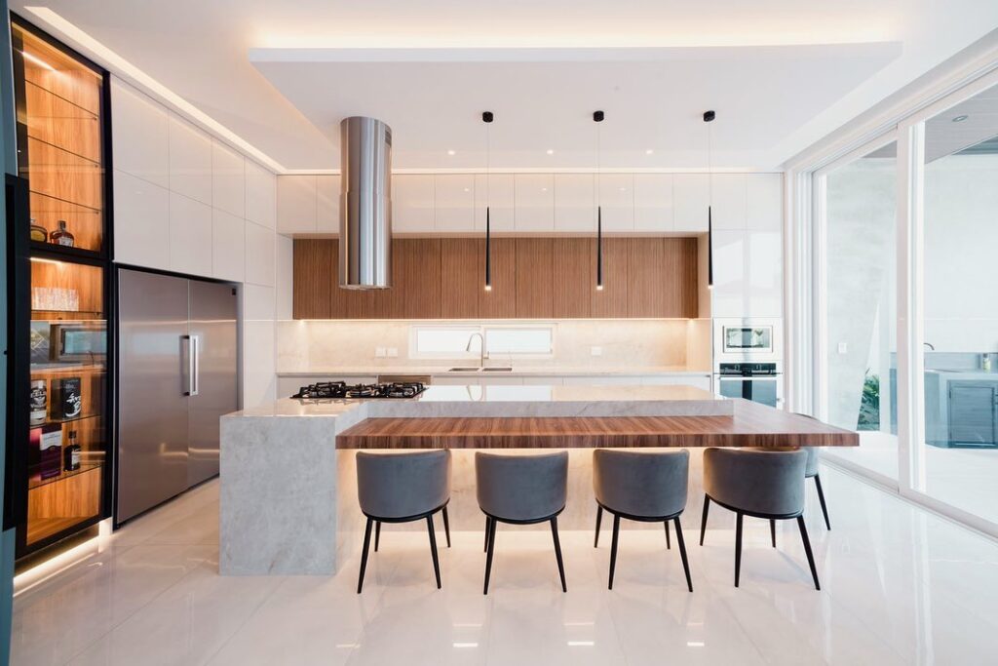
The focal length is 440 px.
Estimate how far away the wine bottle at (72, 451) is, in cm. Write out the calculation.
Edges: (72, 430), (72, 471)
Real size ≈ 25.7 cm
Size in pixels = 471 − 430 = 41 px
Depth = focal length × real size / size in pixels = 440 × 25.7 / 41 = 275.8 cm
